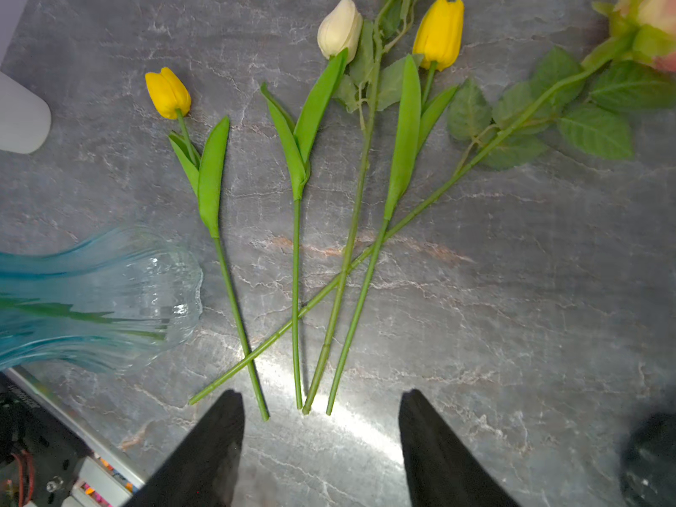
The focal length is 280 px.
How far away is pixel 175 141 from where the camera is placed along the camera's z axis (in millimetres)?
273

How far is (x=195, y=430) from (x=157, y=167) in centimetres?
29.3

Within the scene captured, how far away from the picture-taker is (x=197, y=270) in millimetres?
267

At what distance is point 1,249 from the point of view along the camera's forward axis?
0.311 metres

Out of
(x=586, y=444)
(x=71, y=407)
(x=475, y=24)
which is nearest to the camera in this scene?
(x=586, y=444)

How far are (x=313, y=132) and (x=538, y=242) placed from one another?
197 millimetres

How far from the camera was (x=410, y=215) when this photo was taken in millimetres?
240

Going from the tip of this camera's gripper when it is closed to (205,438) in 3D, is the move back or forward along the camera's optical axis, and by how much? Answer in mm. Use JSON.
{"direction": "back", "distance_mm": 27}

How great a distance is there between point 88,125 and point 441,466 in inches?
16.91

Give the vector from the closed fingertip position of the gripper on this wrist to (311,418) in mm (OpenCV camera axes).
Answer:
(-18, 85, 152)

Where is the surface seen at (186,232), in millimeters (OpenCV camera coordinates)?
(-154, -20, 276)

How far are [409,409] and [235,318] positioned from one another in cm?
20.7

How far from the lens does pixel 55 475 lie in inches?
10.69

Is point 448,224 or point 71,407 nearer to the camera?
point 448,224

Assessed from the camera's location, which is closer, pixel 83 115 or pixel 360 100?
pixel 360 100

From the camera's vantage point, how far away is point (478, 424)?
22.9 centimetres

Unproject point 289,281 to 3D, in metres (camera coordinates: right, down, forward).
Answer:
(-0.045, 0.024, 0.258)

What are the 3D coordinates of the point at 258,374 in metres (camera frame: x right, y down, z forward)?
(-0.073, 0.103, 0.257)

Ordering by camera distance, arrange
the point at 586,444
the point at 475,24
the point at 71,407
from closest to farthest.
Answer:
the point at 586,444 < the point at 475,24 < the point at 71,407

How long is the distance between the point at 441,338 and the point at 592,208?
144 mm

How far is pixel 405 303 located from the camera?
9.52 inches

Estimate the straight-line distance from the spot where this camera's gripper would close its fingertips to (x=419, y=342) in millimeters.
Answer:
160

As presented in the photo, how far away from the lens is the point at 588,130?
21.0 cm

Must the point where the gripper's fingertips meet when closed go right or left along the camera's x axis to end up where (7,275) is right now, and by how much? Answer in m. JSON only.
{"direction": "left", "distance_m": 0.161}

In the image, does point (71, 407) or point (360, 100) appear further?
point (71, 407)

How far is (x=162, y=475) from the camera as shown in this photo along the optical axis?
0.059 m

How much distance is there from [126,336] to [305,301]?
0.142 metres
